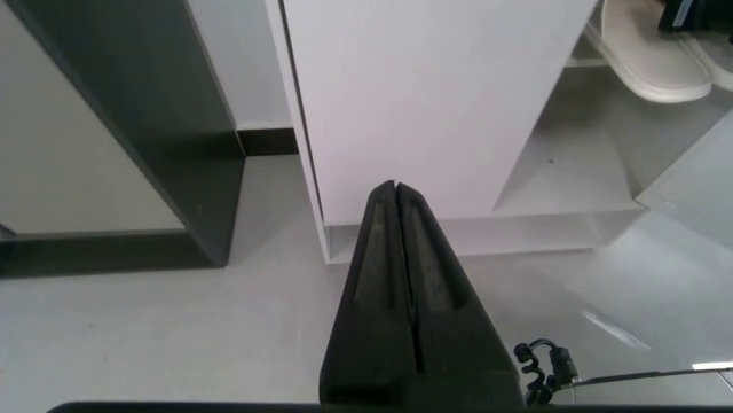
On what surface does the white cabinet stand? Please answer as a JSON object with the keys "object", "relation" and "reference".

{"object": "white cabinet", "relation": "on", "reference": "floor"}

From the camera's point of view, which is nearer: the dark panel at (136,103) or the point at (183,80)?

The dark panel at (136,103)

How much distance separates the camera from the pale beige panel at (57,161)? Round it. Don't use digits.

Thirty-eight centimetres

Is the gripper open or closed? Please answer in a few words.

The gripper is closed.

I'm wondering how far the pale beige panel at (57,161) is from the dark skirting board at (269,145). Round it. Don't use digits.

Thirty-seven centimetres

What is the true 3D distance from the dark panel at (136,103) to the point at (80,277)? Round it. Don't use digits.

Thirty-eight centimetres

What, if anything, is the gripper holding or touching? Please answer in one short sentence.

The gripper is not holding or touching any object.

